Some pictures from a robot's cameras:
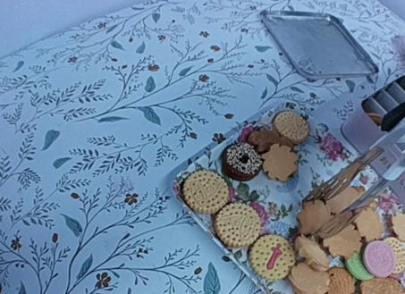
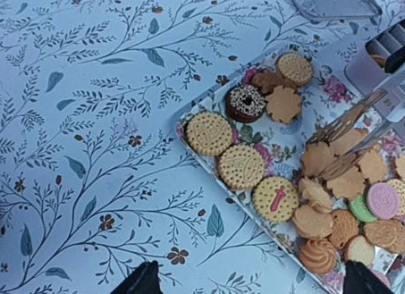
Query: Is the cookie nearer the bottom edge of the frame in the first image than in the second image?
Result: yes
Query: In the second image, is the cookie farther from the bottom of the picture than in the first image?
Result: yes
